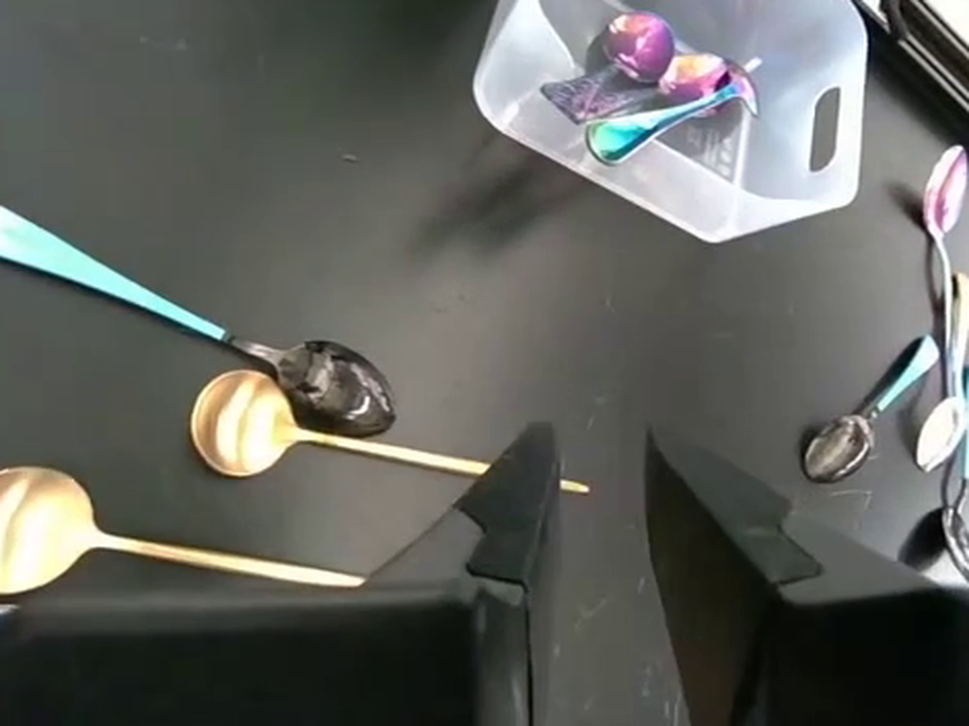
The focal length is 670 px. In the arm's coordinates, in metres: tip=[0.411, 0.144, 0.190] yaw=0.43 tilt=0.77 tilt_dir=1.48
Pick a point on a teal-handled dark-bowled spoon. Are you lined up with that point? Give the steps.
Teal-handled dark-bowled spoon: at (165, 315)
Going straight down, the gripper lands at: (356, 519)
Error right in the image ≈ -0.078 m
Error up in the image ≈ 0.072 m
Image right, in the arm's axes = (cos(yaw), sin(yaw)) = (cos(0.43), sin(0.43)) = (0.909, 0.417)
Image up, in the arm's axes = (-sin(yaw), cos(yaw)) = (-0.417, 0.909)
Move = error right × image right + error up × image up = -0.078 × (0.909, 0.417) + 0.072 × (-0.417, 0.909) = (-0.101, 0.033) m
New position = tip + move = (0.411, 0.144) + (-0.101, 0.033) = (0.310, 0.177) m
Distance to move = √((-0.101)² + 0.033²) = 0.106 m
Lined up (within 0.02 m)? 0.106 ≥ 0.02, so no
